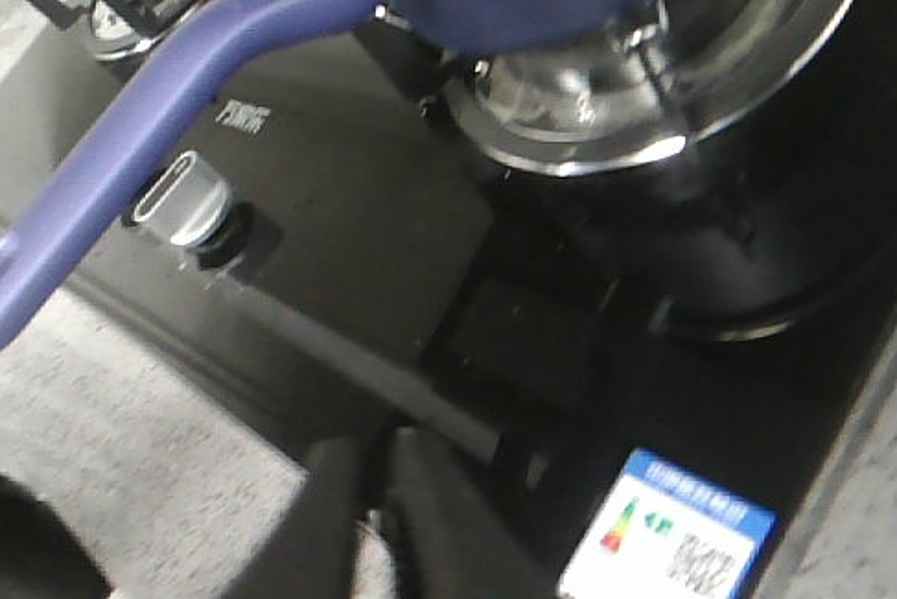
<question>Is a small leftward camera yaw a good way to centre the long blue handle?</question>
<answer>yes</answer>
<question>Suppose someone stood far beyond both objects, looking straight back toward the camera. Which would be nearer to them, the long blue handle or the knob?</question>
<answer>the knob</answer>
